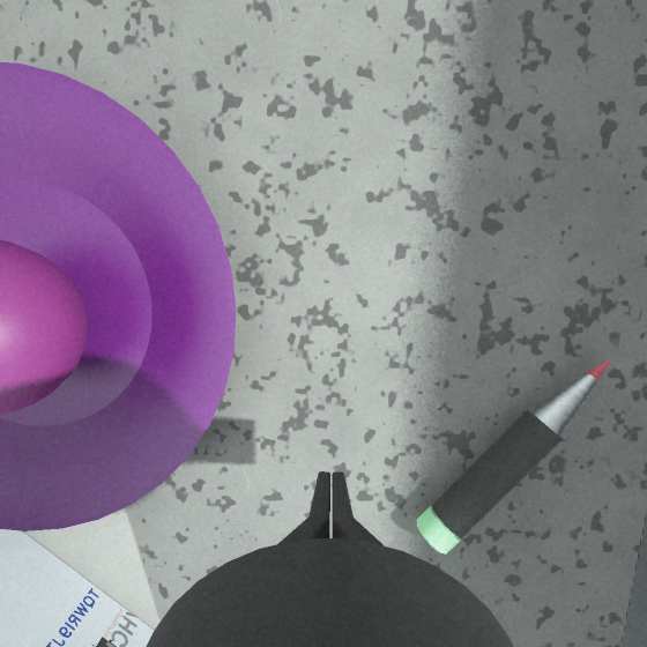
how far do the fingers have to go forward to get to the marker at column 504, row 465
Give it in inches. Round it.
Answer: About 1 in, forward only.
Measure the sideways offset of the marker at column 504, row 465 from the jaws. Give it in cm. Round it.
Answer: Approximately 7 cm to the right.
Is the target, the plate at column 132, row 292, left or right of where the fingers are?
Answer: Confirmed: left.
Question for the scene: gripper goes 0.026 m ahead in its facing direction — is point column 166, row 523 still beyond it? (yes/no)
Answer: yes
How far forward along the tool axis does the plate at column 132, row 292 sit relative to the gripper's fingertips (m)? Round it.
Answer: Approx. 0.04 m.
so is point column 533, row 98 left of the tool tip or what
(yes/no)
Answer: no
